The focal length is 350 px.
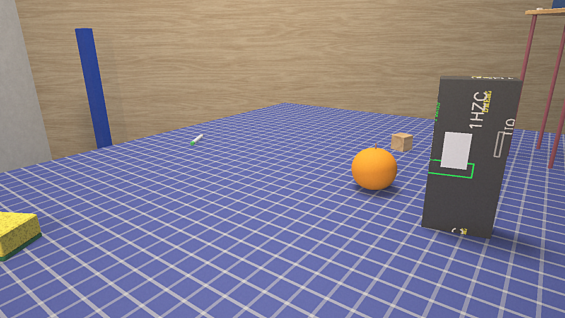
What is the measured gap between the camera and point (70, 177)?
27.36 inches

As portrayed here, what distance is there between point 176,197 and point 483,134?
471 mm

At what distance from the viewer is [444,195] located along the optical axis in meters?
0.472

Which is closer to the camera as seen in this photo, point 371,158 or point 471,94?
point 471,94

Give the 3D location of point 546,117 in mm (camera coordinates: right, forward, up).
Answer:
(606, 806, 96)

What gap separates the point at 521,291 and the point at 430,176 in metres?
0.163

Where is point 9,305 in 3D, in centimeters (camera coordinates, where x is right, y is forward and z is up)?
(-27.9, 35.9, -15.0)

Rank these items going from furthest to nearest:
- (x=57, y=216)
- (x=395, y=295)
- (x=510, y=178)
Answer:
(x=510, y=178) > (x=57, y=216) > (x=395, y=295)

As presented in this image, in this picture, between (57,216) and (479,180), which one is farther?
(57,216)

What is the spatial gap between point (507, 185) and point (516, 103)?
0.284m

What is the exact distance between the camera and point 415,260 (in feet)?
1.390

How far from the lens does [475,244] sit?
0.454m

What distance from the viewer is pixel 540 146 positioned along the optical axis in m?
0.829

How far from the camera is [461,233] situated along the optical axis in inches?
18.80

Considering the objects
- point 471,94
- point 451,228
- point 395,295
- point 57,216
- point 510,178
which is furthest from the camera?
point 510,178

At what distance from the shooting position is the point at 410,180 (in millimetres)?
662

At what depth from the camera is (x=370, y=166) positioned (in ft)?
1.915

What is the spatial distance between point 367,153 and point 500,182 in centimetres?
20.8

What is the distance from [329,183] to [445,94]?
276 mm

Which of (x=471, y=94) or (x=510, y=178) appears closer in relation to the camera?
(x=471, y=94)

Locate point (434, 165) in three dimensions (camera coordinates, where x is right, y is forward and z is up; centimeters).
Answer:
(20.1, 46.5, -0.9)

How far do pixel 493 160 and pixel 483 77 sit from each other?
10.4 centimetres

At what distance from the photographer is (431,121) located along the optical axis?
111.9 centimetres
